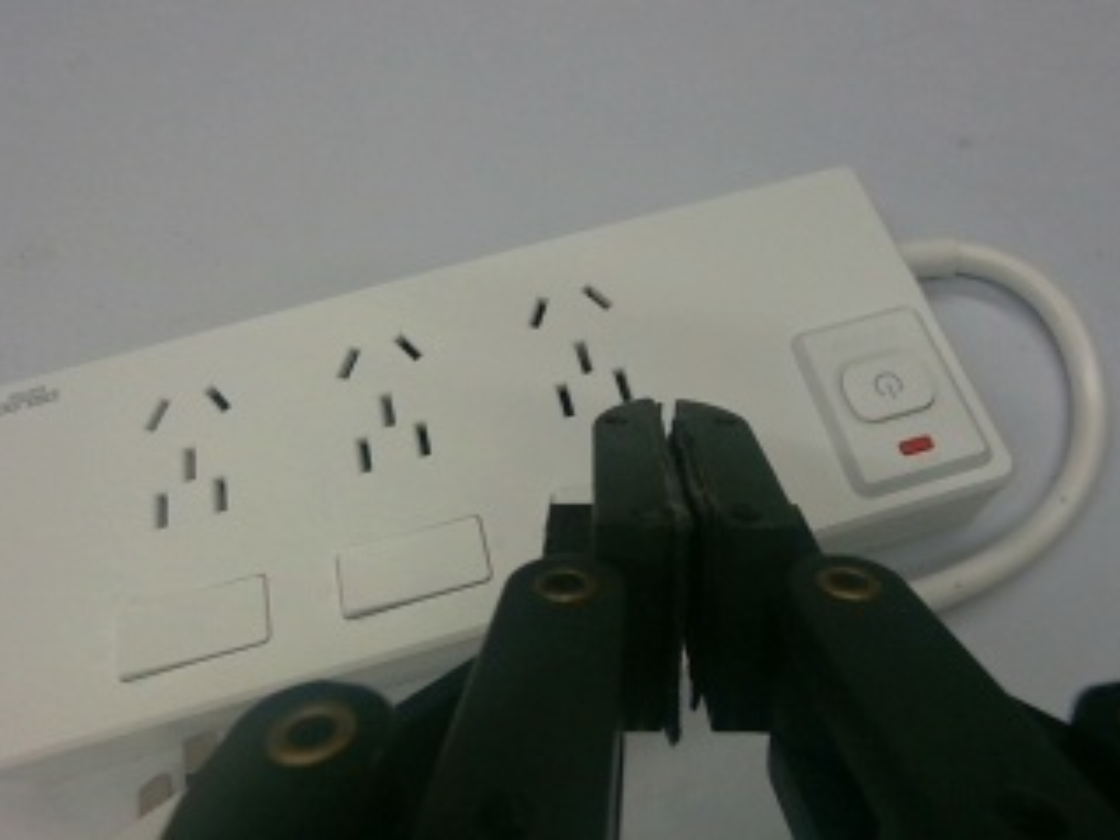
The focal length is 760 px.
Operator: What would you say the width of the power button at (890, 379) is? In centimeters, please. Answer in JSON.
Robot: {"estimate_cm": 1.2}
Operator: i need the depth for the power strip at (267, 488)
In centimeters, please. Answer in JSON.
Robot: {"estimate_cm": 15.9}
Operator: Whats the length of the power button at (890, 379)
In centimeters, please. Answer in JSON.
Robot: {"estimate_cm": 1.8}
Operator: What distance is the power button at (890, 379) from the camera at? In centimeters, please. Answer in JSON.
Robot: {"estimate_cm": 15.6}
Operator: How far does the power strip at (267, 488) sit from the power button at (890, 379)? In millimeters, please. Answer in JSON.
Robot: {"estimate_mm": 131}
